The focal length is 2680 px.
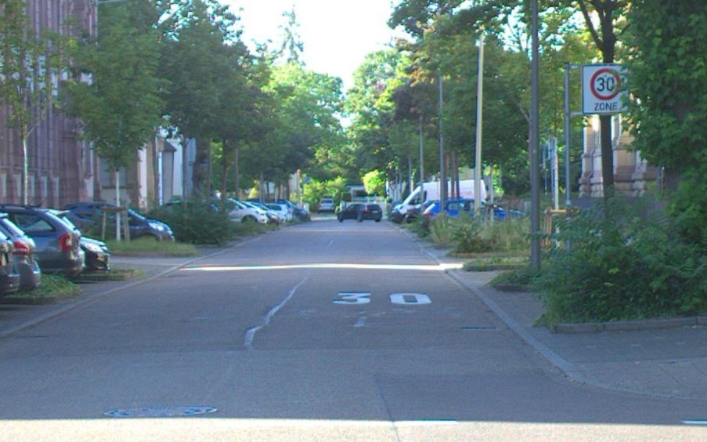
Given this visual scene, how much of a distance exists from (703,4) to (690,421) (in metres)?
13.2

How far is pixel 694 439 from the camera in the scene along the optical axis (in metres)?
16.5

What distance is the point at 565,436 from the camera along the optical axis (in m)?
16.7

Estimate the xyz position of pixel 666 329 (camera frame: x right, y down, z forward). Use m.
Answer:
(3.43, 1.18, 29.29)

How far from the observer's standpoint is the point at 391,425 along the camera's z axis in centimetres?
1763

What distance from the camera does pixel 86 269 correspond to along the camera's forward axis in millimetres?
45338

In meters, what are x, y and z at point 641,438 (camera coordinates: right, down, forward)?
(1.78, 1.33, 16.47)

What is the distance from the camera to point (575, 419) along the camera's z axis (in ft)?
59.5

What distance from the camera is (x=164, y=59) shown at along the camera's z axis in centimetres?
7423

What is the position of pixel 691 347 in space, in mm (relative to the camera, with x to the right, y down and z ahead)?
(3311, 1228, 26158)

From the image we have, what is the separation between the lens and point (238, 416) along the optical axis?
18.3 metres

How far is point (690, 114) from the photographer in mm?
30556

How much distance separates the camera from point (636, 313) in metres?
29.6
